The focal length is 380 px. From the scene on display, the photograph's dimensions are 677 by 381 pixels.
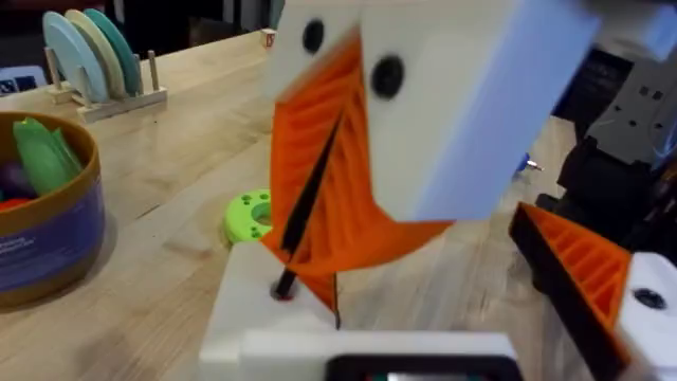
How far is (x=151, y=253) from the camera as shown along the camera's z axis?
352 mm

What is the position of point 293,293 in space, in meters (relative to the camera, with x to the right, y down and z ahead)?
(-0.017, 0.040, 0.157)

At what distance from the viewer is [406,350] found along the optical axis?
0.314 ft

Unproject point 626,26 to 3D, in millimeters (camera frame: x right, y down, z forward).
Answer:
(70, -41, 93)

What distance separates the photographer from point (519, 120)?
93 mm

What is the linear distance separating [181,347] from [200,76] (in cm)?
53.0

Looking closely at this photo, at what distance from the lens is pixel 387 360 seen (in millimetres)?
92

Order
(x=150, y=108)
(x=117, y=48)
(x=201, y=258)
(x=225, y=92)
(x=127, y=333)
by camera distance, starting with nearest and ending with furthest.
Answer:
(x=127, y=333), (x=201, y=258), (x=117, y=48), (x=150, y=108), (x=225, y=92)

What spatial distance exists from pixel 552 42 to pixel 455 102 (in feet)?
0.081

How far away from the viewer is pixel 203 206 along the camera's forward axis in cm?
41.5

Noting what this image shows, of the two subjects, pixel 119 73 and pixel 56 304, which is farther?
pixel 119 73

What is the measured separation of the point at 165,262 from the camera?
0.346 meters

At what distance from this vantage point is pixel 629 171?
0.360 metres

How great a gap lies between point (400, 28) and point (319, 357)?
0.277 ft

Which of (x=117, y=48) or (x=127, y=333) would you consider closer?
(x=127, y=333)

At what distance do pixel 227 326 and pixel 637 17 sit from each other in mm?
124

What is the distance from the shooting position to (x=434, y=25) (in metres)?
0.091
